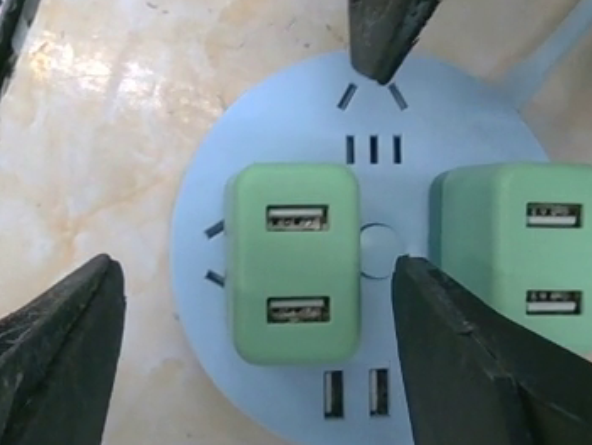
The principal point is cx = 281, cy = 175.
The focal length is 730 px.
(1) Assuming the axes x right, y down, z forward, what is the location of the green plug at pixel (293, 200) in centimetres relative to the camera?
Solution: [0.2, 0.5, 14.4]
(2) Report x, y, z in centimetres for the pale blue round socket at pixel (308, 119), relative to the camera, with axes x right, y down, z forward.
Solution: [0.7, -1.5, 19.2]
